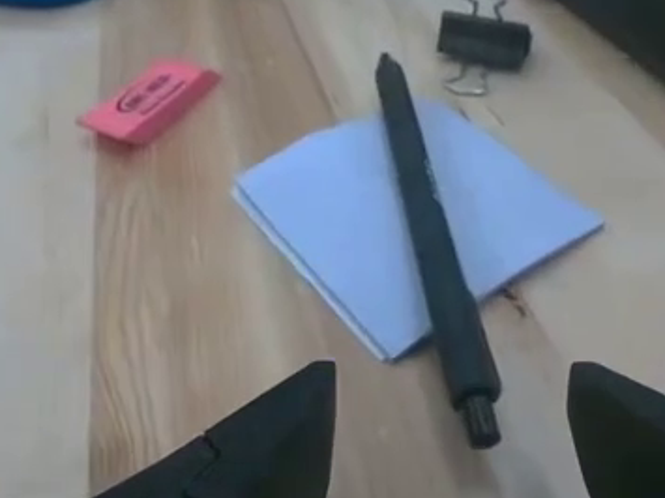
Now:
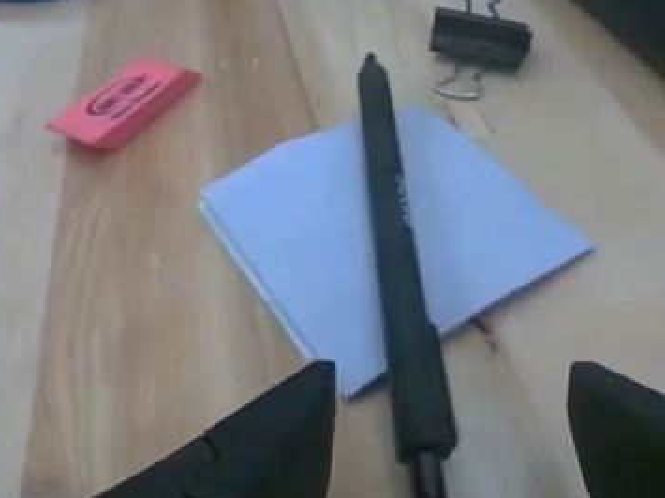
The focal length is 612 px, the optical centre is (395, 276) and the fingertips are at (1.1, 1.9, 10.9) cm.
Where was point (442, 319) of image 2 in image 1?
[475, 287]
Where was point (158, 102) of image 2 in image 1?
[183, 99]
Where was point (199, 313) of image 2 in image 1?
[242, 289]
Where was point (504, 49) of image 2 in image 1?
[506, 50]
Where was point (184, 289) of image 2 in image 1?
[225, 268]
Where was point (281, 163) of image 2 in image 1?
[308, 154]
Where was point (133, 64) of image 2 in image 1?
[156, 64]
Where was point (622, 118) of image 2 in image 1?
[620, 112]
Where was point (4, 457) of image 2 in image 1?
[67, 427]
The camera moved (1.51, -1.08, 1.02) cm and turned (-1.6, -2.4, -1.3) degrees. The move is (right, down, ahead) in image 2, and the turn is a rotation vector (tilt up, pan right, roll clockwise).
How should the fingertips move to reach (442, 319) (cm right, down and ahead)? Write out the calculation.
Match in image 1: (475, 287)
Lens distortion: small
Without the rotation = (475, 287) rotated by (1.6, 2.4, 1.3) degrees = (501, 272)
Shift in x = 501 − 442 = 59 px
Pixels from centre = 501 − 395 = 106 px
Depth = (focal length × move right − pixels from centre × move ahead) ÷ shift = (612 × 1.51 − 106 × 1.02) ÷ 59 = (924.12 − 108.12) ÷ 59 = 816 ÷ 59 = 13.8 cm
Right of the camera = (x − centre x) × depth ÷ focal length = (442 − 395) × 13.8 ÷ 612 = 1.1 cm
Down from the camera = (y − centre y) × depth ÷ focal length = (319 − 276) × 13.8 ÷ 612 = 1.0 cm
Offset = (right, down, depth) − fingertips = (1.1, 1.0, 13.8) − (1.1, 1.9, 10.9) = (0.0, -0.9, 2.9) cm
If I closed now, would that point be between the fingertips? no
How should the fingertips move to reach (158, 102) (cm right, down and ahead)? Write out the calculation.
Match in image 1: (183, 99)
Lens distortion: small
Without the rotation = (183, 99) rotated by (1.6, 2.4, 1.3) degrees = (214, 78)
Shift in x = 214 − 158 = 56 px
Pixels from centre = 214 − 395 = -181 px
Depth = (focal length × move right − pixels from centre × move ahead) ÷ shift = (612 × 1.51 − (-181) × 1.02) ÷ 56 = (924.12 − (-184.62)) ÷ 56 = 1108.74 ÷ 56 = 19.8 cm
Right of the camera = (x − centre x) × depth ÷ focal length = (158 − 395) × 19.8 ÷ 612 = -7.7 cm
Down from the camera = (y − centre y) × depth ÷ focal length = (102 − 276) × 19.8 ÷ 612 = -5.6 cm
Offset = (right, down, depth) − fingertips = (-7.7, -5.6, 19.8) − (1.1, 1.9, 10.9) = (-8.8, -7.5, 8.9) cm
If I closed now, would that point be between the fingertips? no
